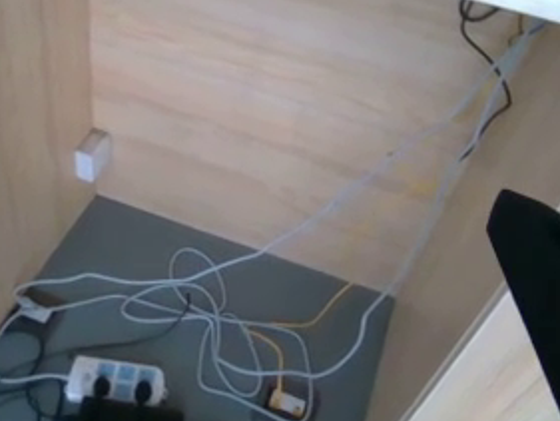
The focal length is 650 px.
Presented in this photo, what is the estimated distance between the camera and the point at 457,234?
3.334 feet

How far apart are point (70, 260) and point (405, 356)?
70.2 centimetres

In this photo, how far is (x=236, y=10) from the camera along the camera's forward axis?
1080 mm

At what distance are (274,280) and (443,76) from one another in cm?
54.6

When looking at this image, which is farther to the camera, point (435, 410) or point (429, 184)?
point (429, 184)

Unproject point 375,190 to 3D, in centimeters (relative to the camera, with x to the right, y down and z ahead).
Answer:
(17.0, -3.4, 125.4)

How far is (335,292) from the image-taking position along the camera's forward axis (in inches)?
55.39

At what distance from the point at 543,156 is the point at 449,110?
0.374 meters

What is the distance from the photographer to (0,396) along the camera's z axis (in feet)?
3.763

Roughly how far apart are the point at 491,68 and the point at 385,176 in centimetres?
27.0

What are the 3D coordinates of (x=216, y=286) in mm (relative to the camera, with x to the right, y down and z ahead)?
(-134, 158, 1364)

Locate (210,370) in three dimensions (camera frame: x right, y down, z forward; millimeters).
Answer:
(-135, 304, 1249)

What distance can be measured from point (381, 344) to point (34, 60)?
839mm

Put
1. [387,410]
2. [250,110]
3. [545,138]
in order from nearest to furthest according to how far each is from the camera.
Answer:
[545,138] < [387,410] < [250,110]

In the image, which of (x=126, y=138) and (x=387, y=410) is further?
(x=126, y=138)

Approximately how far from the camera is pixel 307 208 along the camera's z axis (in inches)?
52.19

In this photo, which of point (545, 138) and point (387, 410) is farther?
point (387, 410)

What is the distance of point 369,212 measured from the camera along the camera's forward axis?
1.293m

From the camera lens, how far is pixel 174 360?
1249 millimetres

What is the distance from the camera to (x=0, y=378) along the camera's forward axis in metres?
1.170

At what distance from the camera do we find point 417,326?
1066 millimetres

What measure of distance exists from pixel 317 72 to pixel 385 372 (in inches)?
20.96

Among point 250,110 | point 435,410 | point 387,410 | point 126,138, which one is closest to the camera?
point 435,410
